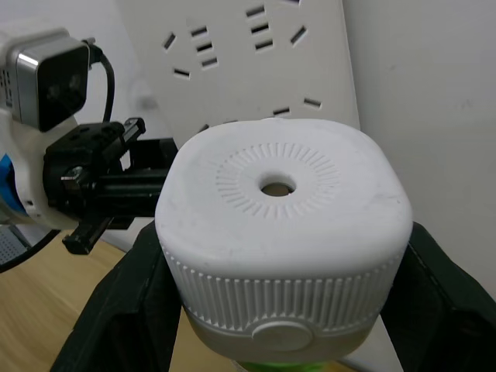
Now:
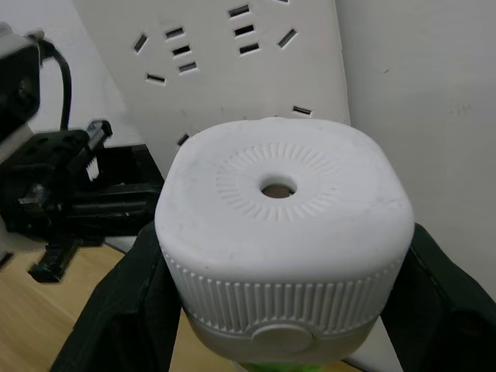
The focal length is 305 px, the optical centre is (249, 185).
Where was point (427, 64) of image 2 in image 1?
[430, 61]
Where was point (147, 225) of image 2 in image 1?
on the gripper
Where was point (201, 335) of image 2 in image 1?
on the gripper
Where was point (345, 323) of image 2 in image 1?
on the gripper
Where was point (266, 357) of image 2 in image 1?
on the gripper
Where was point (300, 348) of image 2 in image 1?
on the gripper
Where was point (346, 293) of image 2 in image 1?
on the gripper
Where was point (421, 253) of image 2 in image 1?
on the gripper
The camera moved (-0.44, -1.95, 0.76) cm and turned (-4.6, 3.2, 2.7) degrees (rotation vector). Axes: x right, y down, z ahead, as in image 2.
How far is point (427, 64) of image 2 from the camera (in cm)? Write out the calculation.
Same point in image 1: (430, 61)
Lens distortion: small
Without the rotation = (430, 61) rotated by (4.6, -3.2, -2.7) degrees = (407, 28)
Parallax in y = 28 − 64 = -36 px
Pixels from centre = 28 − 185 = -157 px
Depth = (focal length × move down − pixels from centre × move ahead) / parallax = (305 × (-1.95) − (-157) × 0.76) / (-36) = (-594.75 − (-119.32)) / (-36) = -475.43 / (-36) = 13.2 cm
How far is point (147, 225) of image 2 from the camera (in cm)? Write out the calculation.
Same point in image 1: it moves with the camera, so can't triangulate
Estimated depth ≈ 8.4 cm
